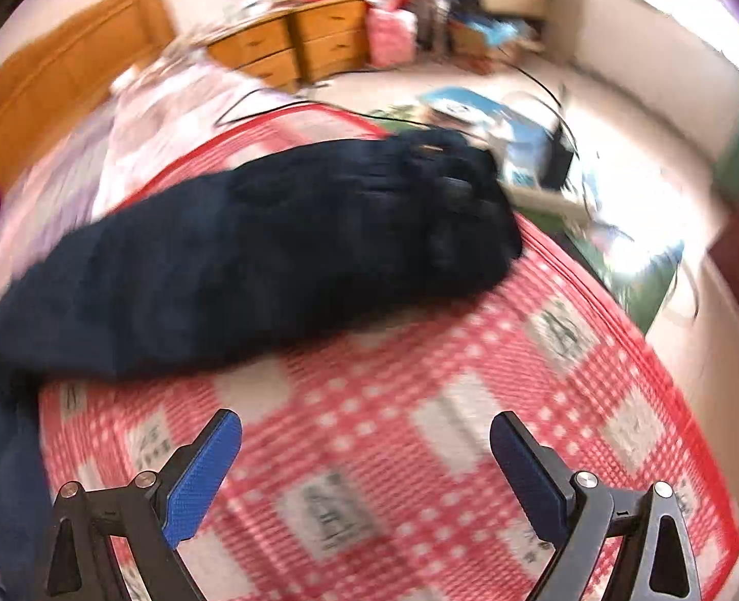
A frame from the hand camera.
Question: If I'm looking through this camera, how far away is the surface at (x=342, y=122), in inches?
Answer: Approx. 11.3 in

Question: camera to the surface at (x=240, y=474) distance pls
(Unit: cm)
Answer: Approx. 11.9 cm

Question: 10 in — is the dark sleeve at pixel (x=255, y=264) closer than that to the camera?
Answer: Yes

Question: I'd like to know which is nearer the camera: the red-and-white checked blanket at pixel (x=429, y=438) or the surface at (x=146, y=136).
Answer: The red-and-white checked blanket at pixel (x=429, y=438)

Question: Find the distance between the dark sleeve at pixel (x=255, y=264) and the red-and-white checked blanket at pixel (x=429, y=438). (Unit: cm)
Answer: Approx. 12.1 cm

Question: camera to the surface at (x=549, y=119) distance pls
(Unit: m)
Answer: Approx. 1.120 m

